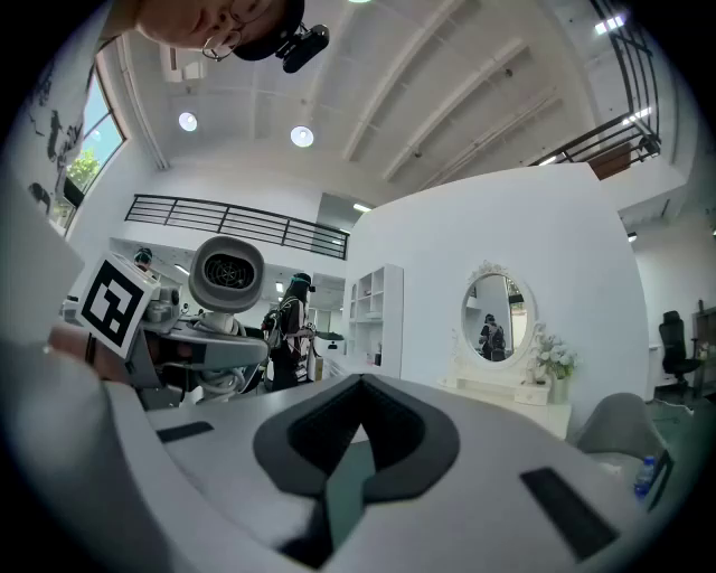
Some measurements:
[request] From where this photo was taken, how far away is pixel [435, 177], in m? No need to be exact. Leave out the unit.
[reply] 4.36
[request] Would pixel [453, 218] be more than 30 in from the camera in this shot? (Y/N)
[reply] Y.
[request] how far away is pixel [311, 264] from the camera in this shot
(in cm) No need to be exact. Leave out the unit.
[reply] 369
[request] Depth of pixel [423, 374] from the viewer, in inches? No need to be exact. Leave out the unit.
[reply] 54
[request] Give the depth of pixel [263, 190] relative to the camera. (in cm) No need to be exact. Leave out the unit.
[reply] 379
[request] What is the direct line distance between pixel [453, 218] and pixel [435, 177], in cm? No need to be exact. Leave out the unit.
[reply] 436
